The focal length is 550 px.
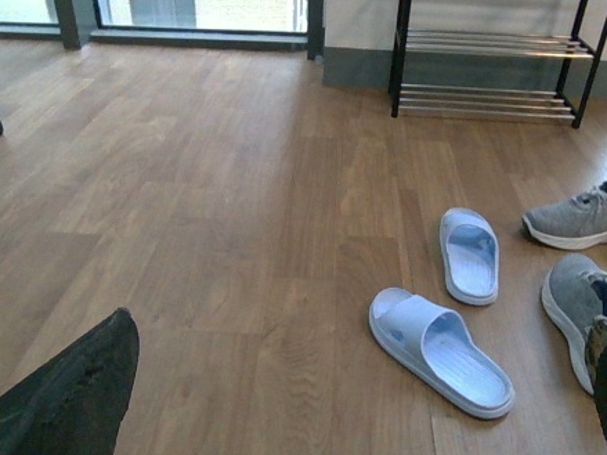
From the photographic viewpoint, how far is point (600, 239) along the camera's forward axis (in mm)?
966

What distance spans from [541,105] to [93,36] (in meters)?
1.544

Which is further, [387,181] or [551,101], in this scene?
[551,101]

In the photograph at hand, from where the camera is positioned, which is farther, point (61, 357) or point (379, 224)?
point (379, 224)

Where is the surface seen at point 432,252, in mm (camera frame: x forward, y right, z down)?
(944, 220, 42)

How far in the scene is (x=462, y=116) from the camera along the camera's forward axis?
4.714 ft

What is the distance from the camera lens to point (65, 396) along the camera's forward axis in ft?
0.253

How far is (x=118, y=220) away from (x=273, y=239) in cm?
29.9

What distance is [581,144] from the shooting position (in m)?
1.297

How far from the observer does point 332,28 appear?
1.525m

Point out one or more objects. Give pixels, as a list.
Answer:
- black shoe rack [502, 6]

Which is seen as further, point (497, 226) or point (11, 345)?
point (497, 226)

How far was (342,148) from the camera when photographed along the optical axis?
4.204 feet

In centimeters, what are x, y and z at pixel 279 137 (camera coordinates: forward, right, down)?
(133.6, -5.7, -21.8)

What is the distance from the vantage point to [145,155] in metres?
1.264

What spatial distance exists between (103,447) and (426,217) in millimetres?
983

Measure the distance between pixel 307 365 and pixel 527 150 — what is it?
82.9 cm

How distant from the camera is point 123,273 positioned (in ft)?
2.945
